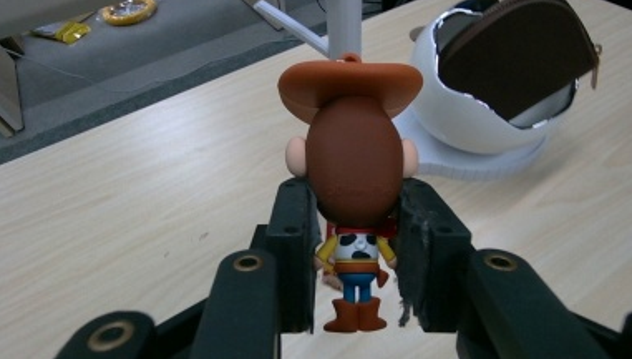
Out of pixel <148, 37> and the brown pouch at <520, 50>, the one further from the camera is pixel <148, 37>.
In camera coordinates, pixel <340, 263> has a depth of 9.1 cm.
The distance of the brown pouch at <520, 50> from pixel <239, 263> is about 27.9 cm.
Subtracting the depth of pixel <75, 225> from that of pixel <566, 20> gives -8.4 cm.
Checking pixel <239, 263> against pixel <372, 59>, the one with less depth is pixel <239, 263>.
